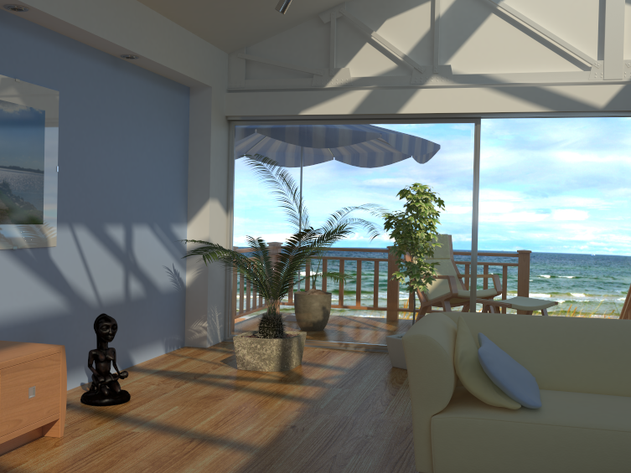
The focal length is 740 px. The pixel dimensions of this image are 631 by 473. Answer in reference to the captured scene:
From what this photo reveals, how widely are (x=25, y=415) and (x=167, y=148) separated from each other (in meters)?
2.91

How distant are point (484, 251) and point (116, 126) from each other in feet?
27.8

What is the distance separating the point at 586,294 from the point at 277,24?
7977 mm

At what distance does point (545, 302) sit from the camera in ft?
21.7

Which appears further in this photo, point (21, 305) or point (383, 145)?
point (383, 145)

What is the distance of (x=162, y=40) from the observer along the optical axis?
17.6ft

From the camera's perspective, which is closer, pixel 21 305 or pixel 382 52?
pixel 21 305

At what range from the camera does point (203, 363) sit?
18.4 ft

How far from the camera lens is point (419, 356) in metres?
3.09

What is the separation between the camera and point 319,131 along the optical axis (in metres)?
6.44

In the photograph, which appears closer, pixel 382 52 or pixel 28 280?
pixel 28 280

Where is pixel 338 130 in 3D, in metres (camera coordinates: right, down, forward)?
(0.20, -0.92, 6.40)

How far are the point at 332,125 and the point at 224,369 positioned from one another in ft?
7.56

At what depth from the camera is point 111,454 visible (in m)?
3.47

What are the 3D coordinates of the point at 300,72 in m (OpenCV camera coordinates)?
(-0.13, -1.43, 6.45)

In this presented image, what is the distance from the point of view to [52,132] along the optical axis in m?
4.44

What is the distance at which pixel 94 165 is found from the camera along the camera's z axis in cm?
490

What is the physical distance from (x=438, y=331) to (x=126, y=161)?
9.59 ft

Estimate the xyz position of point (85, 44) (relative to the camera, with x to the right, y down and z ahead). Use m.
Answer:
(-1.47, -1.23, 4.75)

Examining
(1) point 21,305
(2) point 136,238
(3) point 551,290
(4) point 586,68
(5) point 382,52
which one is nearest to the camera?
(1) point 21,305

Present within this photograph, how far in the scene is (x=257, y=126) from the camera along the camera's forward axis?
6585 millimetres

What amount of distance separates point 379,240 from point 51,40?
3.09 m

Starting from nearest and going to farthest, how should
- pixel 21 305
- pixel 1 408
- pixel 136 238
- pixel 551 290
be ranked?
pixel 1 408 < pixel 21 305 < pixel 136 238 < pixel 551 290
